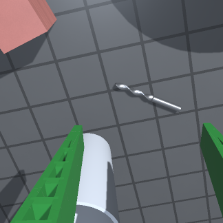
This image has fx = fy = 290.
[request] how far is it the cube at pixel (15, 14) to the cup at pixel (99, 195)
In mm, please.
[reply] Looks like 147 mm.
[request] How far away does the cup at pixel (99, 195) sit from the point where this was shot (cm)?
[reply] Close to 22.8 cm.
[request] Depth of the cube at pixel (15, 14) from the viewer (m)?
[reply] About 0.210 m from the camera.
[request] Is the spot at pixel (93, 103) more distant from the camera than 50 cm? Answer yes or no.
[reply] No
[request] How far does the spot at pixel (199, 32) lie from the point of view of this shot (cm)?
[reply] The camera is 25.2 cm from the spot at pixel (199, 32).
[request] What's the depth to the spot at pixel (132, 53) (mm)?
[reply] Roughly 263 mm from the viewpoint.
